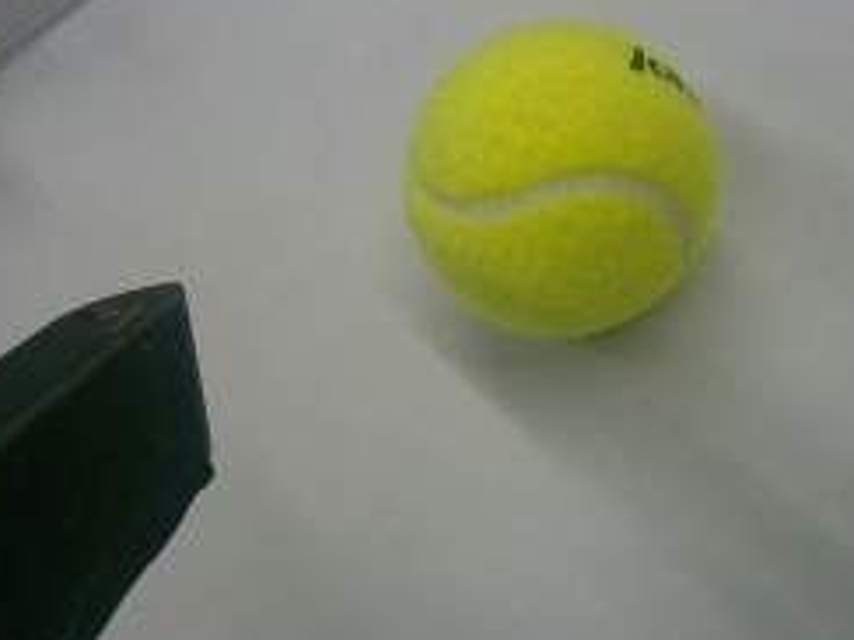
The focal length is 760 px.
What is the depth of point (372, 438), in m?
0.184
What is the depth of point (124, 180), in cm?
26.1
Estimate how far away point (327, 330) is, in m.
0.204
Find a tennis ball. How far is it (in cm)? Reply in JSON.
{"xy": [565, 173], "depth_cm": 13.2}
